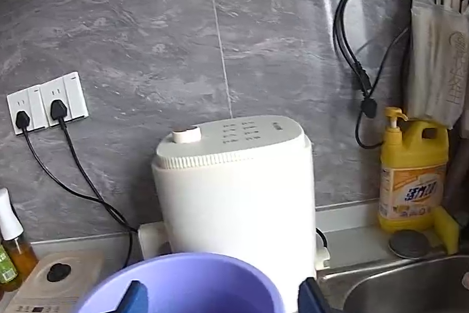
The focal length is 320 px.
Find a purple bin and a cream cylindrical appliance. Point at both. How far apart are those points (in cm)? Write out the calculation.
Purple bin: pixel (237, 300), depth ≈ 31.5 cm
Cream cylindrical appliance: pixel (234, 184), depth ≈ 34.2 cm
Difference in the image plane ≈ 12.0 cm
Depth difference = 34.2 - 31.5 = 2.7 cm
Straight-line distance = sqrt(difference in the image plane^2 + depth difference^2) = sqrt(12.0^2 + 2.7^2) = 12.3 cm
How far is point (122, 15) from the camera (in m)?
0.462
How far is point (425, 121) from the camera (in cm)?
47.1
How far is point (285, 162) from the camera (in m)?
0.338
